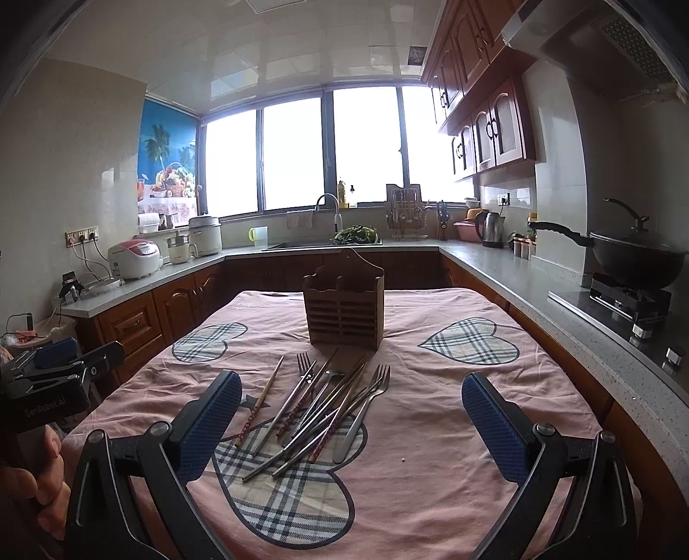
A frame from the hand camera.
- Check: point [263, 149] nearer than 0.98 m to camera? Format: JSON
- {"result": false}
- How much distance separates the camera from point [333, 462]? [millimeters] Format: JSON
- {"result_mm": 255}
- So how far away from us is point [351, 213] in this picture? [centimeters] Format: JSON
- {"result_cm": 205.7}
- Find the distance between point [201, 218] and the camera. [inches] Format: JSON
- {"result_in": 66.7}
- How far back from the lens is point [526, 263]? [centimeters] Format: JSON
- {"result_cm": 99.0}
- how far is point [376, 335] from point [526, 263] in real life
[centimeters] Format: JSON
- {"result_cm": 91.2}
